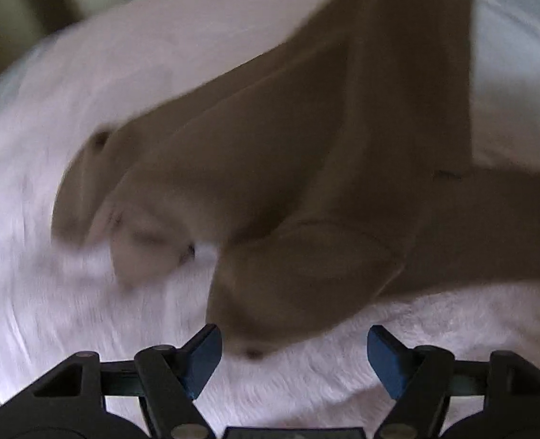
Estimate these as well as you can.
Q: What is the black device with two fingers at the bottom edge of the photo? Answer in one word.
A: Gripper
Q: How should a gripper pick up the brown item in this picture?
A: Pinch a raised fold of the soft brown fabric gently and lift it slowly so it doesn't snag.
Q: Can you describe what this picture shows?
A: A crumpled brown piece of fabric lies on a pale pinkish, textured soft surface, with the black fingers of a gripper at the bottom edge.
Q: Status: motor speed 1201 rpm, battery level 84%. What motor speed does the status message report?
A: The motor speed is reported as 1201 rpm.
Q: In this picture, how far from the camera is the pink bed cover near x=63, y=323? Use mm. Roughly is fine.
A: 242
